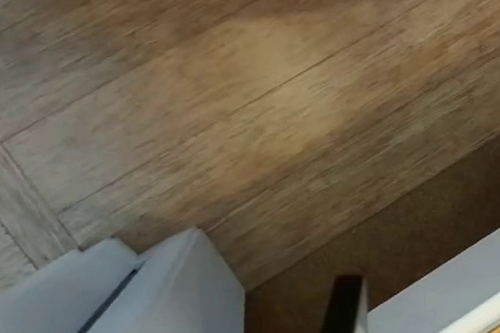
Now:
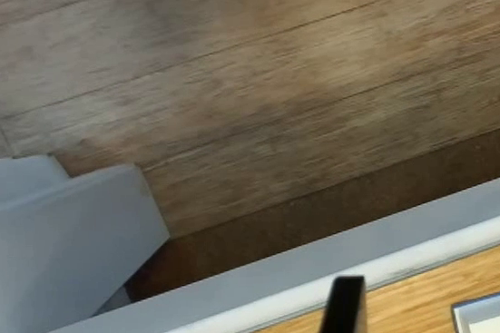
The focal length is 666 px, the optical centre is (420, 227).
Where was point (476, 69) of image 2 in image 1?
[499, 63]
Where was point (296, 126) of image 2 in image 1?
[343, 155]
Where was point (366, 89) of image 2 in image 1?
[401, 105]
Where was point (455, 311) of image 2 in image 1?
out of view
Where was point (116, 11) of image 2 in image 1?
[149, 82]
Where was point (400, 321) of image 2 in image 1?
out of view
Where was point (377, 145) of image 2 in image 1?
[422, 156]
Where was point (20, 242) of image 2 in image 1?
[181, 314]
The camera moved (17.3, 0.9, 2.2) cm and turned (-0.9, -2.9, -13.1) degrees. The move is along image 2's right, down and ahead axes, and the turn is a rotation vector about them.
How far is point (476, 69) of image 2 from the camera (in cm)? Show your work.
In image 1: (499, 63)
Lens distortion: small
Corrected for the turn = (499, 63) rotated by (0.9, 2.9, 13.1) degrees = (570, 77)
Shift in x = 570 - 476 = 94 px
Pixels from centre = 570 - 420 = 150 px
Depth = (focal length * move right - pixels from centre * move ahead) / shift = (666 * 17.3 - 150 * 2.2) / 94 = (11521.8 - 330) / 94 = 11191.8 / 94 = 119.1 cm
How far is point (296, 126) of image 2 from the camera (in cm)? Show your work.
In image 1: (343, 155)
Lens distortion: small
Corrected for the turn = (343, 155) rotated by (0.9, 2.9, 13.1) degrees = (396, 133)
Shift in x = 396 - 296 = 100 px
Pixels from centre = 396 - 420 = -24 px
Depth = (focal length * move right - pixels from centre * move ahead) / shift = (666 * 17.3 - (-24) * 2.2) / 100 = (11521.8 - (-52.8)) / 100 = 11574.6 / 100 = 115.7 cm
